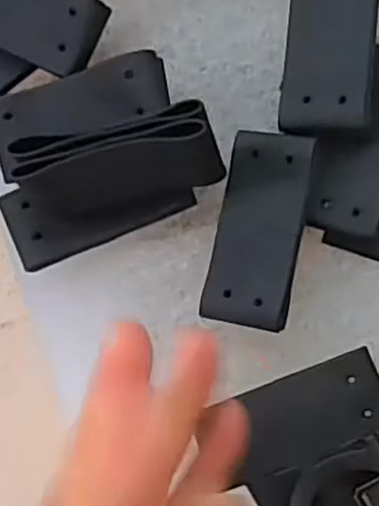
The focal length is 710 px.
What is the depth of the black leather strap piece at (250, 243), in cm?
22.4
